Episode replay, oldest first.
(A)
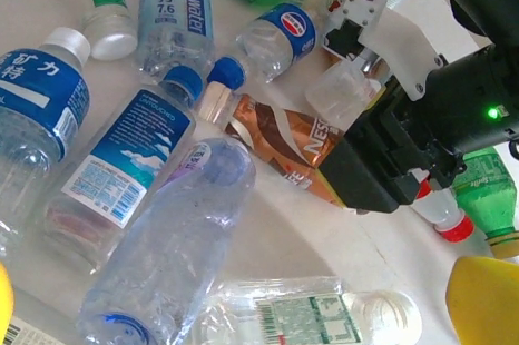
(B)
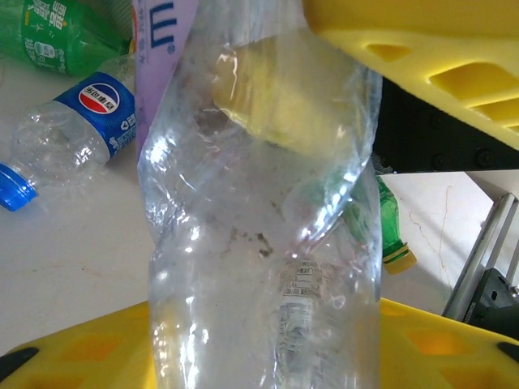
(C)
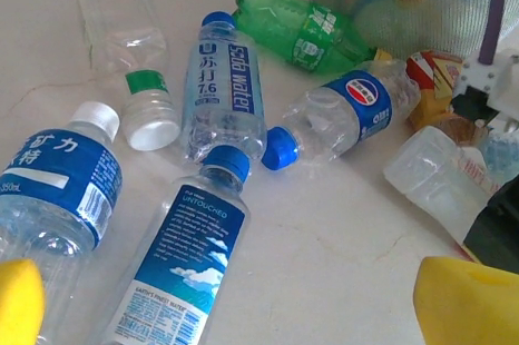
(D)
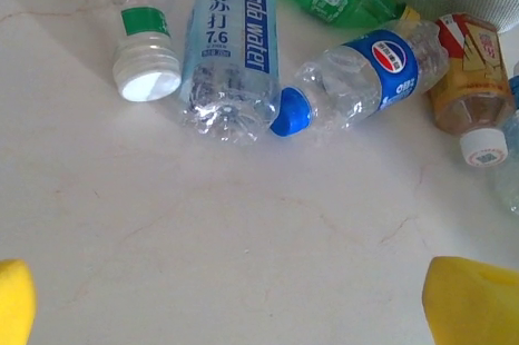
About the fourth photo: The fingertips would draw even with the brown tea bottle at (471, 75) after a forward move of 0.25 metres.
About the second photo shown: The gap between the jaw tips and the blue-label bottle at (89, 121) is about 0.19 metres.
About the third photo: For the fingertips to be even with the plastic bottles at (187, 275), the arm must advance 0.09 metres.
